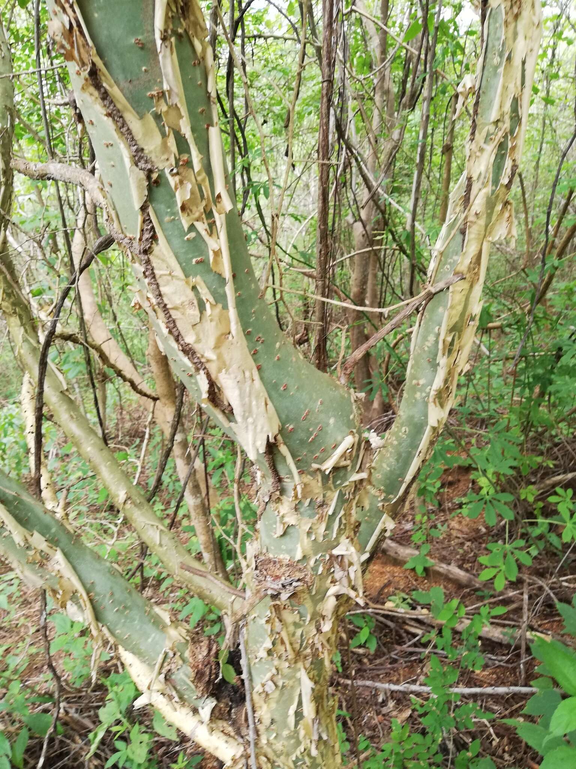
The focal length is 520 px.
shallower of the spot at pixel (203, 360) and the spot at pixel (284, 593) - The spot at pixel (203, 360).
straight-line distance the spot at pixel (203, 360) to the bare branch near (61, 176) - 437 mm.
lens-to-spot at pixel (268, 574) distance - 848 mm.
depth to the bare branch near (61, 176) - 860 mm.
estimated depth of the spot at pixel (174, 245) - 654 mm.
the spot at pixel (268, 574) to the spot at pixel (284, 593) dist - 40 mm.
